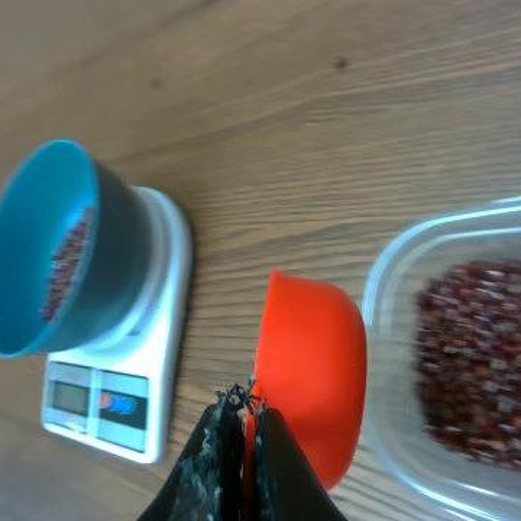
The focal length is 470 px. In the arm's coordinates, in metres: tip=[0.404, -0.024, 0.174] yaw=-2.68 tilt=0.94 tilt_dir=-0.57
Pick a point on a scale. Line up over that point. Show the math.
Scale: pixel (106, 405)
Going straight down, the gripper lands at: (446, 426)
Error right in the picture ≈ -0.268 m
Error up in the picture ≈ 0.014 m
Picture right, in the arm's axes = (cos(yaw), sin(yaw)) = (cos(-2.68), sin(-2.68)) = (-0.895, -0.445)
Picture up, in the arm's axes = (-sin(yaw), cos(yaw)) = (0.445, -0.895)
Move = error right * picture right + error up * picture up = -0.268 * (-0.895, -0.445) + 0.014 * (0.445, -0.895) = (0.246, 0.107) m
Goal = tip + move = (0.404, -0.024) + (0.246, 0.107) = (0.650, 0.083) m
Length of the move = sqrt(0.246^2 + 0.107^2) = 0.268 m
Already lined up (within 0.02 m)? 0.268 >= 0.02, so no
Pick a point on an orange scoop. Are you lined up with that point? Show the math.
Orange scoop: pixel (311, 333)
Going straight down, the gripper lands at: (446, 426)
Error right in the picture ≈ 0.002 m
Error up in the picture ≈ 0.022 m
Picture right, in the arm's axes = (cos(yaw), sin(yaw)) = (cos(-2.68), sin(-2.68)) = (-0.895, -0.445)
Picture up, in the arm's axes = (-sin(yaw), cos(yaw)) = (0.445, -0.895)
Move = error right * picture right + error up * picture up = 0.002 * (-0.895, -0.445) + 0.022 * (0.445, -0.895) = (0.008, -0.021) m
Goal = tip + move = (0.404, -0.024) + (0.008, -0.021) = (0.412, -0.045) m
Length of the move = sqrt(0.008^2 + (-0.021)^2) = 0.022 m
Lined up (within 0.02 m)? 0.022 >= 0.02, so no
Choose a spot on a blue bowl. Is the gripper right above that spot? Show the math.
Blue bowl: pixel (61, 185)
Going straight down, the gripper lands at: (446, 426)
Error right in the picture ≈ -0.289 m
Error up in the picture ≈ 0.195 m
Picture right, in the arm's axes = (cos(yaw), sin(yaw)) = (cos(-2.68), sin(-2.68)) = (-0.895, -0.445)
Picture up, in the arm's axes = (-sin(yaw), cos(yaw)) = (0.445, -0.895)
Move = error right * picture right + error up * picture up = -0.289 * (-0.895, -0.445) + 0.195 * (0.445, -0.895) = (0.345, -0.046) m
Goal = tip + move = (0.404, -0.024) + (0.345, -0.046) = (0.749, -0.070) m
Length of the move = sqrt(0.345^2 + (-0.046)^2) = 0.348 m
Lined up (within 0.02 m)? 0.348 >= 0.02, so no
